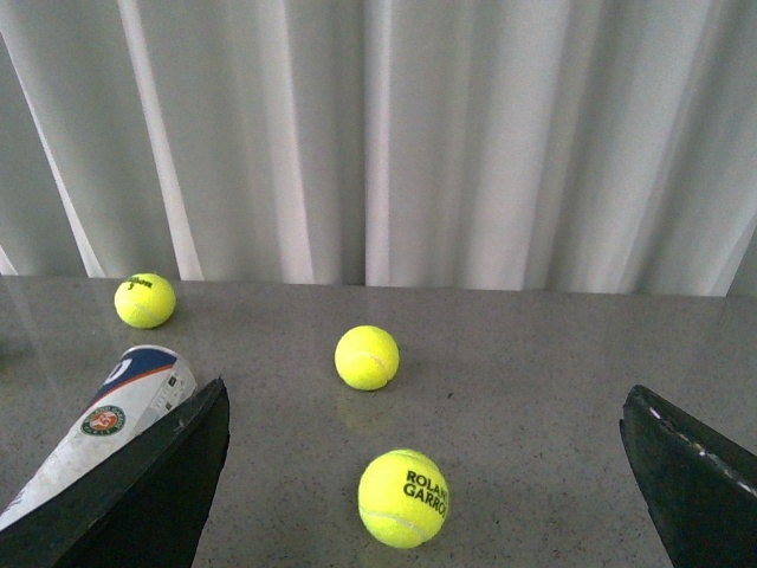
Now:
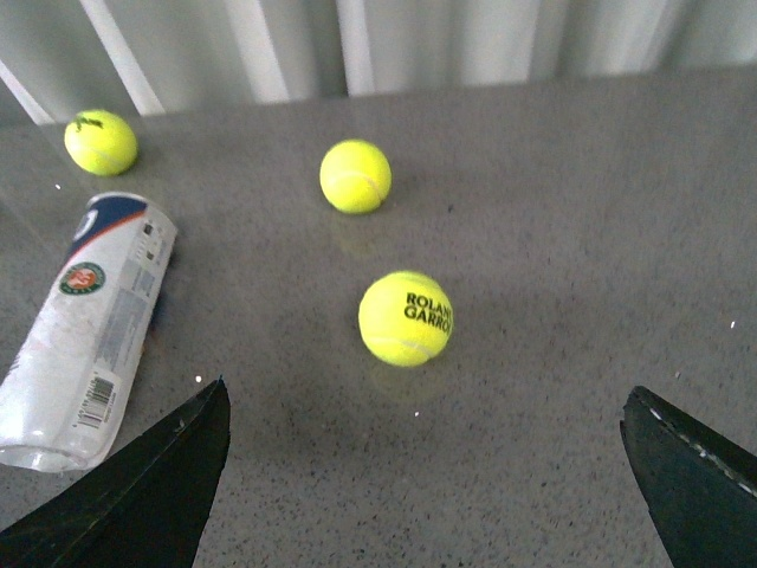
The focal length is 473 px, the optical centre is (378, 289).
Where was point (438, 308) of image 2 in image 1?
[435, 489]
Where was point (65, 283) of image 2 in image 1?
[87, 423]
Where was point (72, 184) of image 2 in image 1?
[107, 331]
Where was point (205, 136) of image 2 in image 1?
[234, 305]
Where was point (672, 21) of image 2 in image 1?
[640, 258]
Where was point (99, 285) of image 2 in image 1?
[118, 429]
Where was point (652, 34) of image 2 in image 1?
[625, 266]
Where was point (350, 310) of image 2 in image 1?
[349, 483]
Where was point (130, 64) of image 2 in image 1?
[186, 240]
